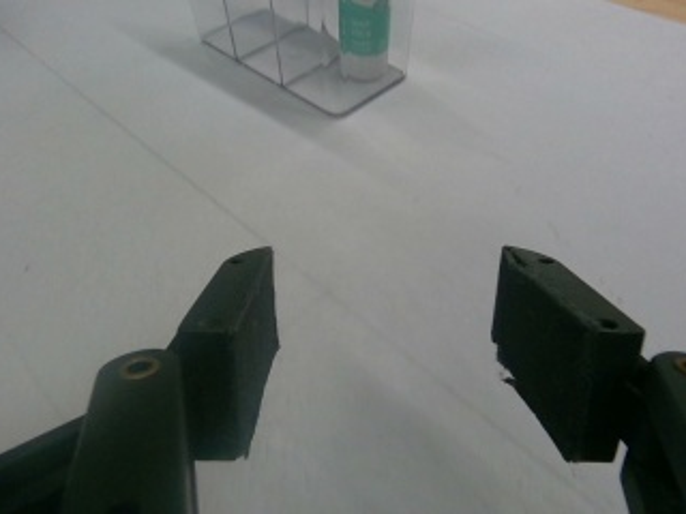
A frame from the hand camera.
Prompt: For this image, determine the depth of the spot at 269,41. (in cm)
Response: About 26.8 cm.

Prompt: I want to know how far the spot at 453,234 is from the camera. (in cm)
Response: About 19.0 cm.

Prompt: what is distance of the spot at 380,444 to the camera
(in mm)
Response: About 140 mm.

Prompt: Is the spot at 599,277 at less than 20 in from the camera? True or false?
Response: True.

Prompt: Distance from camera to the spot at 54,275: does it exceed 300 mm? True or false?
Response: False.

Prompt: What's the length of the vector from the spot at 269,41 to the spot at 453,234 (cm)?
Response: About 16.5 cm.

